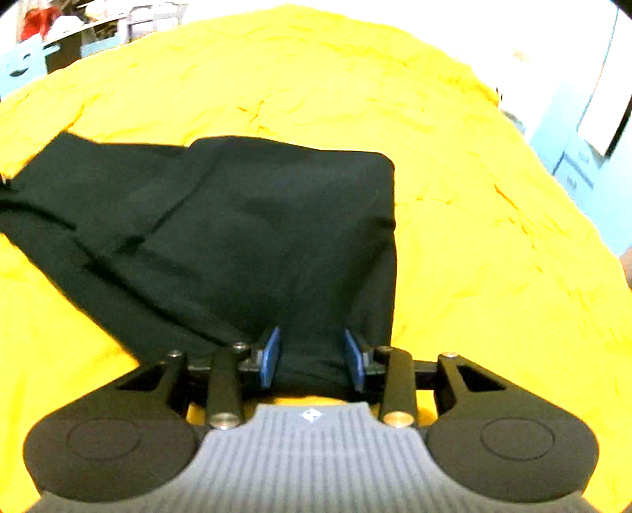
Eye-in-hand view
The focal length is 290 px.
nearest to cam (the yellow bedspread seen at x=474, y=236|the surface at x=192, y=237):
the surface at x=192, y=237
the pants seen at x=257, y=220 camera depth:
168 mm
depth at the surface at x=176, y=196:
187 mm
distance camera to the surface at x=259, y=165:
190 mm
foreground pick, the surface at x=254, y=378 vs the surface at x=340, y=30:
the surface at x=254, y=378
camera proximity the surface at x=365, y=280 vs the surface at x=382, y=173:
the surface at x=365, y=280
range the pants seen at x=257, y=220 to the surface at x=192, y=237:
39 mm
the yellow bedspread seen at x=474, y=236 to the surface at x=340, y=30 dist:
1212 mm
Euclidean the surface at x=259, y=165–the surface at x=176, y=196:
62 mm
